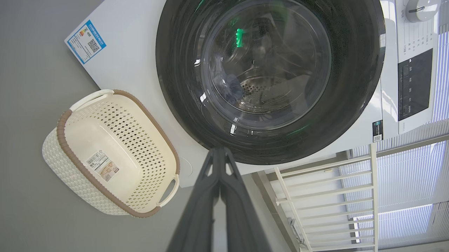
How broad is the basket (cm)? 28.1 centimeters.
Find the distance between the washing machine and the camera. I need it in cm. 41.2 centimeters.
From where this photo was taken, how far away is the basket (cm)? 47.2 centimeters.
